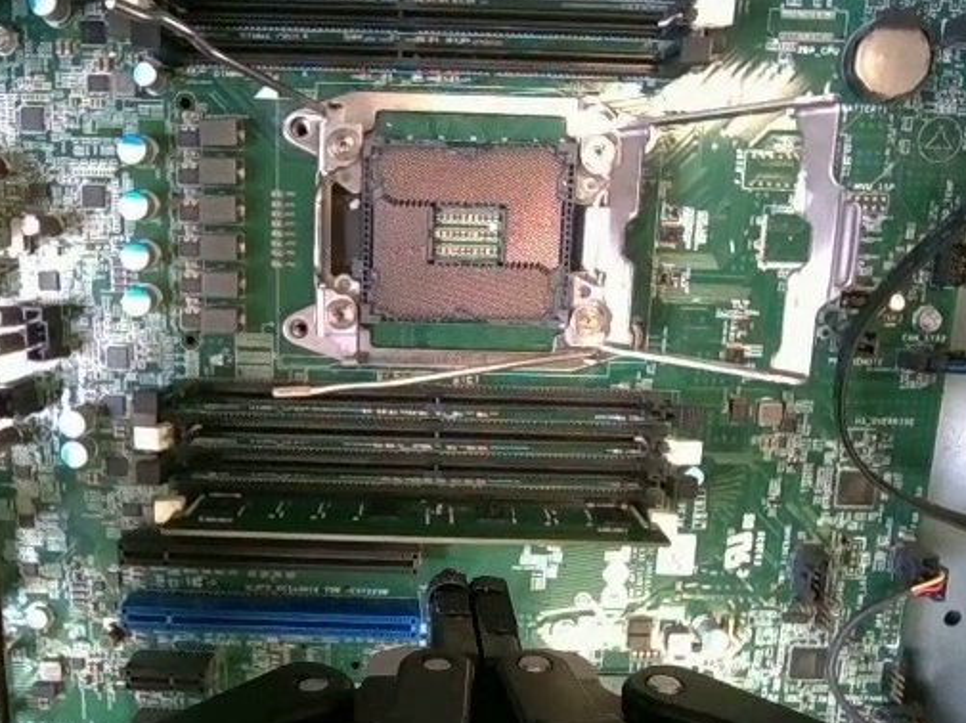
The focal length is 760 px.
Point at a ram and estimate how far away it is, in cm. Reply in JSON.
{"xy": [416, 517], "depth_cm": 20.9}
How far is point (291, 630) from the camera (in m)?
0.227
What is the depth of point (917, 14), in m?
0.198
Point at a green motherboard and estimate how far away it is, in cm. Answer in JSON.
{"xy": [760, 542], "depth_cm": 22.8}
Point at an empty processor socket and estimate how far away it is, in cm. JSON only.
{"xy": [471, 234], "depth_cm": 21.1}
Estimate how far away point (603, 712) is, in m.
0.093
